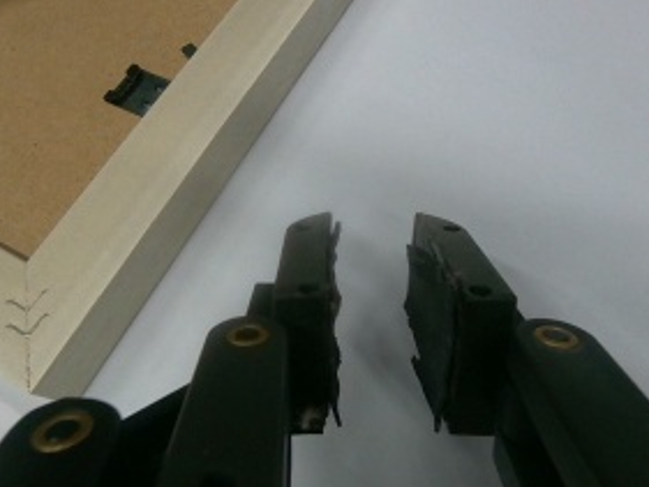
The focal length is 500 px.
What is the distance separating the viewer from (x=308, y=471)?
4.44 inches

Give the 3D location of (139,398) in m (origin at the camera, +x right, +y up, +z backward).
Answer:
(-0.045, -0.038, -0.122)

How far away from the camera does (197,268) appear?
13.6 centimetres

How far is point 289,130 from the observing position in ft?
0.50

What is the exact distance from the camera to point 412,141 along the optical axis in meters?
0.15

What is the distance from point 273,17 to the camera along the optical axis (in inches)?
5.78

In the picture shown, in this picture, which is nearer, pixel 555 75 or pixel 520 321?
pixel 520 321

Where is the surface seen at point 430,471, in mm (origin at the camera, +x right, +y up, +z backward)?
(23, -50, -111)

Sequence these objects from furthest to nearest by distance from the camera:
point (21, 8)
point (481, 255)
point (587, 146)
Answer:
point (21, 8), point (587, 146), point (481, 255)

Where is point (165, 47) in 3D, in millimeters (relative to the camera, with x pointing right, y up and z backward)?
(-49, 60, -152)

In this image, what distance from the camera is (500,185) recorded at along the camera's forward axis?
13.8 cm

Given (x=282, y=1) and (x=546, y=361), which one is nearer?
(x=546, y=361)

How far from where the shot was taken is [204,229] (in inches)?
5.55

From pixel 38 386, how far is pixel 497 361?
94mm

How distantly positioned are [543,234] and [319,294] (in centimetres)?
8.1

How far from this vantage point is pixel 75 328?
0.11 metres

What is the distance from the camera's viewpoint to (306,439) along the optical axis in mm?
116

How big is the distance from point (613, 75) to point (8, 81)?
18.5cm

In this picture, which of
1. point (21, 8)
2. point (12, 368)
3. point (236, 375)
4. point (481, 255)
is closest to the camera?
point (236, 375)

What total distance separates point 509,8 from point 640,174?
71 millimetres

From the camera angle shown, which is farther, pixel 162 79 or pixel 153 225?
pixel 162 79

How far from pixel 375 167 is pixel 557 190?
5.0cm

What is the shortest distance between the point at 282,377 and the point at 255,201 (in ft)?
0.28
